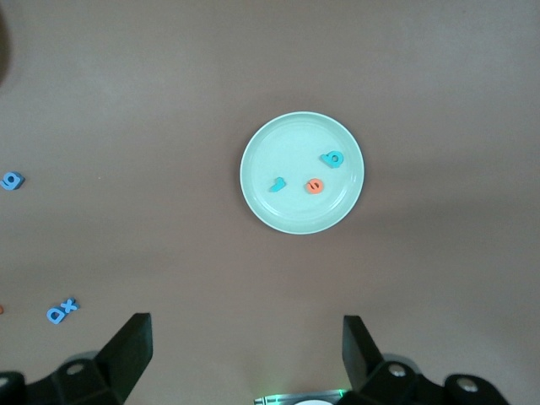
How wide is the blue plate from the gripper's point of view, in cm? No need to be exact.
That'd be about 20 cm.
What's the camera's distance to the blue plate, in cm? No need to be exact.
It's 53 cm away.
